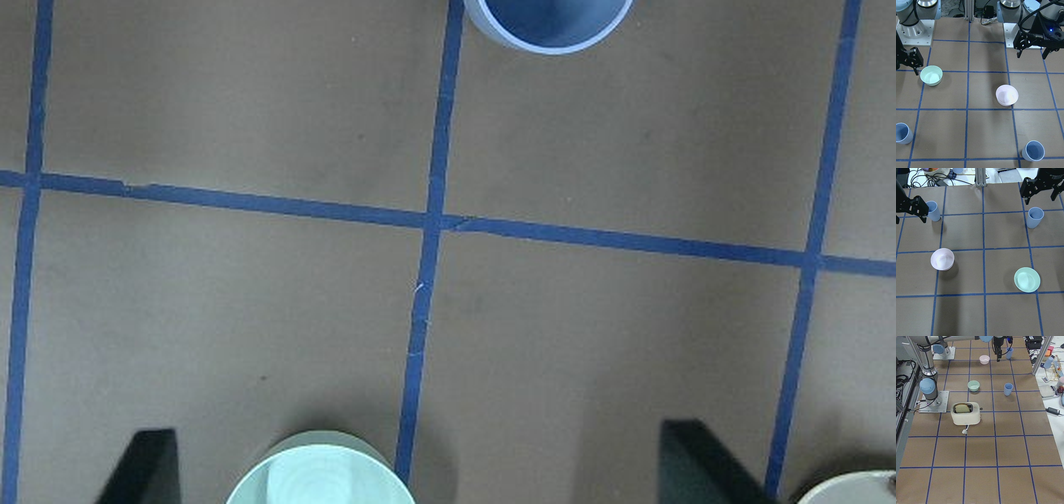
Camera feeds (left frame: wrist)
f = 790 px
1. what depth is the mint-green bowl at (317, 501) at
503 millimeters
2. Must the jaws be moved left so they line up with the mint-green bowl at (317, 501)? Reply YES or NO.
YES
